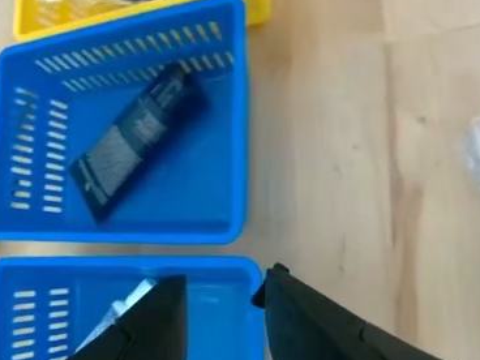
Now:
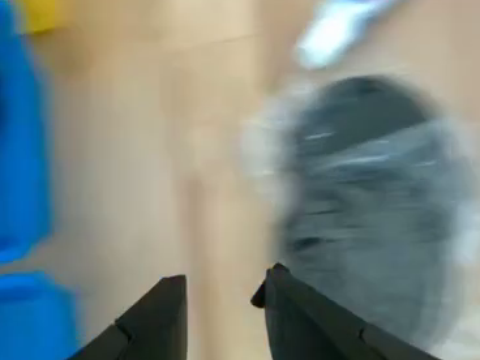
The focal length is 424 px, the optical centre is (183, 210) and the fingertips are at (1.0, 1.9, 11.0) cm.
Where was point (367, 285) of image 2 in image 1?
out of view
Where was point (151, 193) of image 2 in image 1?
[357, 191]
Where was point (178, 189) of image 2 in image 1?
[391, 189]
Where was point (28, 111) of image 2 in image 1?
[243, 102]
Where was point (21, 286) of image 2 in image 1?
[227, 268]
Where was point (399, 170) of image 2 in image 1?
out of view
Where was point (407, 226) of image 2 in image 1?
out of view
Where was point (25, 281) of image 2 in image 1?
[237, 264]
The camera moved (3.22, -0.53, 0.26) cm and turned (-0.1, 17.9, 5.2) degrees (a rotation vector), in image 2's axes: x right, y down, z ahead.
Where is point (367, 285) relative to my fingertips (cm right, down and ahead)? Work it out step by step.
In image 1: out of view, so can't triangulate
Depth: about 20.0 cm
Right of the camera = (x - centre x) * depth / focal length = (367 - 183) * 20.0 / 424 = 8.7 cm
Down from the camera = (y - centre y) * depth / focal length = (285 - 210) * 20.0 / 424 = 3.5 cm
From the fingertips = (right, down, depth) - fingertips = (8.7, 3.5, 20.0) - (1.0, 1.9, 11.0) = (7.7, 1.6, 9.0) cm
Between the fingers? no
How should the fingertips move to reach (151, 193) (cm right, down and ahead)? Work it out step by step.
In image 1: (357, 191)
Lens distortion: small
Corrected for the turn = (357, 191) rotated by (0.1, -17.9, -5.2) degrees = (214, 183)
Shift in x = 214 - 151 = 63 px
Pixels from centre = 214 - 183 = 31 px
Depth = (focal length * move right - pixels from centre * move ahead) / shift = (424 * 3.22 - 31 * 0.26) / 63 = (1365.28 - 8.06) / 63 = 1357.22 / 63 = 21.5 cm
Right of the camera = (x - centre x) * depth / focal length = (151 - 183) * 21.5 / 424 = -1.6 cm
Down from the camera = (y - centre y) * depth / focal length = (193 - 210) * 21.5 / 424 = -0.9 cm
From the fingertips = (right, down, depth) - fingertips = (-1.6, -0.9, 21.5) - (1.0, 1.9, 11.0) = (-2.6, -2.8, 10.5) cm
Between the fingers? no
